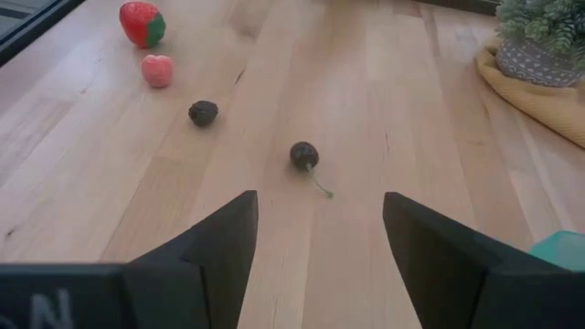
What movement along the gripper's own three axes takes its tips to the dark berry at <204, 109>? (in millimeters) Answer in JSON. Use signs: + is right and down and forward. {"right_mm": -90, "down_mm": -6, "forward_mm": 173}
